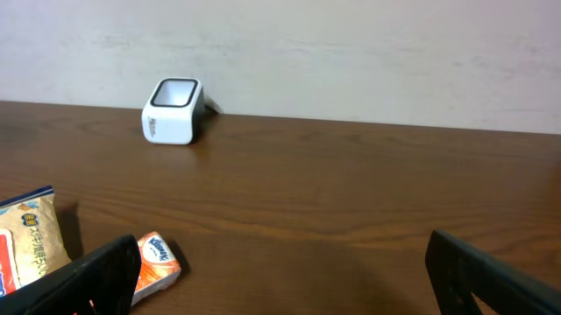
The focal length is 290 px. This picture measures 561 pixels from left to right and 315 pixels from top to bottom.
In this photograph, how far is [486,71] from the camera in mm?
527

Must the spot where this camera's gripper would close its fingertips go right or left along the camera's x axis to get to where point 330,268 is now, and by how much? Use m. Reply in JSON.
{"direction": "right", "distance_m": 0.053}

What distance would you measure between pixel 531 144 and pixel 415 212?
0.357 meters

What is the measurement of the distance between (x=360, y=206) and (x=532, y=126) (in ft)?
1.548

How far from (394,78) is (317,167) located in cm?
25.7

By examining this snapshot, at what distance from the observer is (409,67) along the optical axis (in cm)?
53.6

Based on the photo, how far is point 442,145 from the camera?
20.37 inches

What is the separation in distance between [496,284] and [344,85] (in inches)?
21.04

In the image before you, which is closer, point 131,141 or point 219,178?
point 219,178

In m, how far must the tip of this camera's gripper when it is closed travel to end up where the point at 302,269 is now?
0.206

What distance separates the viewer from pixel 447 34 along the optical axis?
1.649 feet

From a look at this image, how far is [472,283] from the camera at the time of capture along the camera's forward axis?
7.4cm

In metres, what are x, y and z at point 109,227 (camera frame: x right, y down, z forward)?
(-0.196, 0.082, 0.328)

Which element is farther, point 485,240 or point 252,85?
point 252,85

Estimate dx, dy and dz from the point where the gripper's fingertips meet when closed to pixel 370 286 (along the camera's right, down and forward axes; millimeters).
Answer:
(88, 89, 173)

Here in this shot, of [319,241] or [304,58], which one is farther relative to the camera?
[304,58]

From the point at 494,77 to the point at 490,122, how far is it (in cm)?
9.5

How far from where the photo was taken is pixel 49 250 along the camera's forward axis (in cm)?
26.2

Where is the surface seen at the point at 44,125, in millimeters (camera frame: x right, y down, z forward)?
(-463, -61, 558)

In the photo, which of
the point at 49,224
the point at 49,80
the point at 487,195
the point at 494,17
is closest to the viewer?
the point at 49,224

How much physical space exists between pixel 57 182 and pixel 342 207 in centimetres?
39.7

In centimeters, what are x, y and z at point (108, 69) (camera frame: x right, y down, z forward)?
(-36.1, -18.5, 60.1)

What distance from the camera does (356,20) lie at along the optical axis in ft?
1.660

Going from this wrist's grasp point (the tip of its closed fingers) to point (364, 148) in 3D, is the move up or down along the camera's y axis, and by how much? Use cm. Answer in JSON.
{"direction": "up", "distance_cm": 4.9}

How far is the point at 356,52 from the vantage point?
1.747ft

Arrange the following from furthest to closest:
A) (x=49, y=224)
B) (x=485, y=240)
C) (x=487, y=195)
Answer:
(x=487, y=195)
(x=485, y=240)
(x=49, y=224)

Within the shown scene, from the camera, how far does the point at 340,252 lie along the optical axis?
30.3cm
